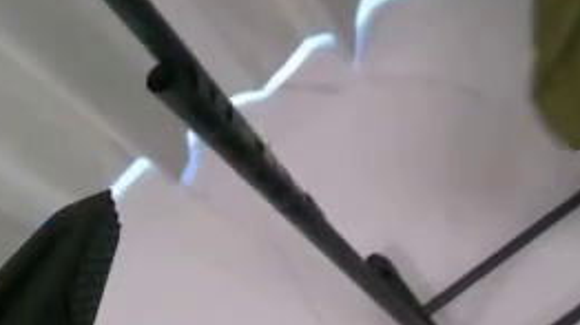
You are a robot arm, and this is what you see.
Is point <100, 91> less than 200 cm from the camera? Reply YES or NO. YES.
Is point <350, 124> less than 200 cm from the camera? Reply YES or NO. YES.
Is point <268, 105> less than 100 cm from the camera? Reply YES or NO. NO.
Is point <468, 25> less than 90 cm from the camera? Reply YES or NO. NO.
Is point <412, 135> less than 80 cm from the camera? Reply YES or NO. NO.
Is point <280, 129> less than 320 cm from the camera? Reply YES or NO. YES.
